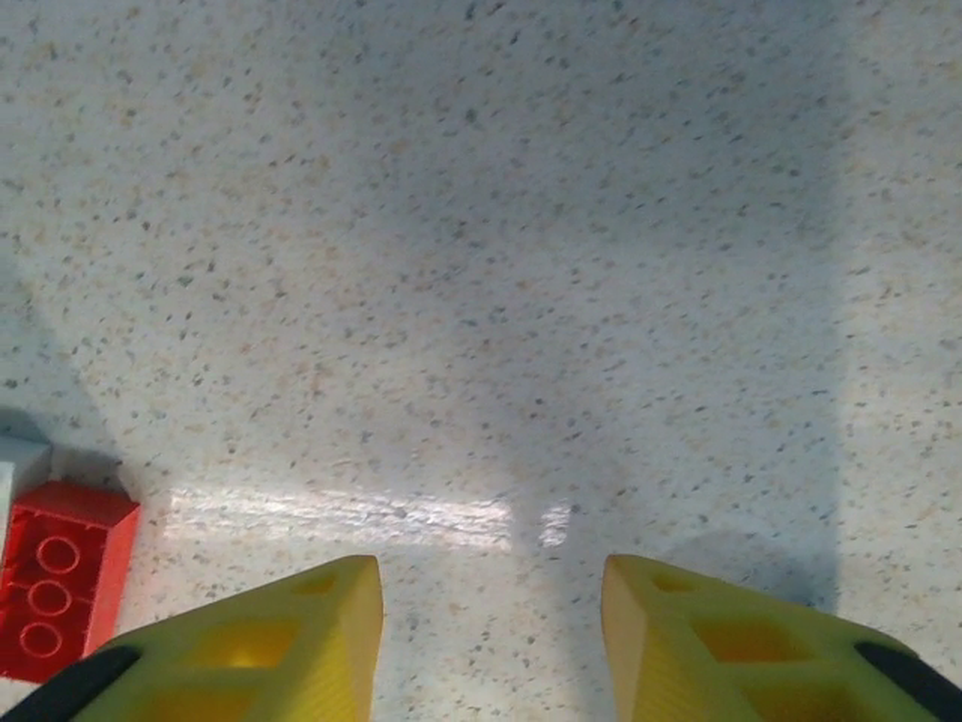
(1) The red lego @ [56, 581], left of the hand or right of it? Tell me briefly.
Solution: Measured against the claw, the red lego @ [56, 581] lies left.
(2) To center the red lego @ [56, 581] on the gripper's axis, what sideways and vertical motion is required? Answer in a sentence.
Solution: Move the gripper 5.6 in to the left and 3.0 in down.
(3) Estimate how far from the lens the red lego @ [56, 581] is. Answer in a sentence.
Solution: From the lens, the red lego @ [56, 581] is about 7.6 in away.
